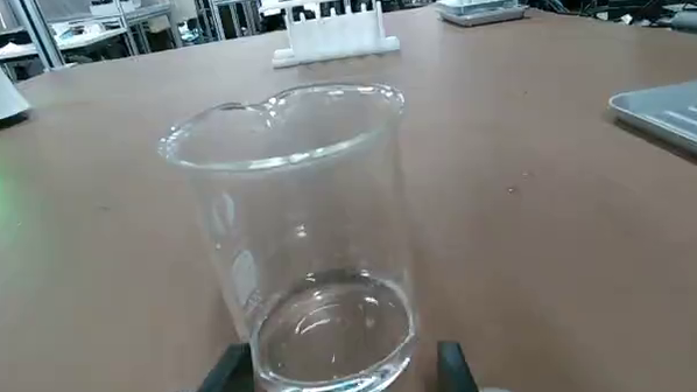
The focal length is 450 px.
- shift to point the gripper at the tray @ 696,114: 0.255 m right / 0.094 m up.
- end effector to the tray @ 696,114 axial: 0.200 m.
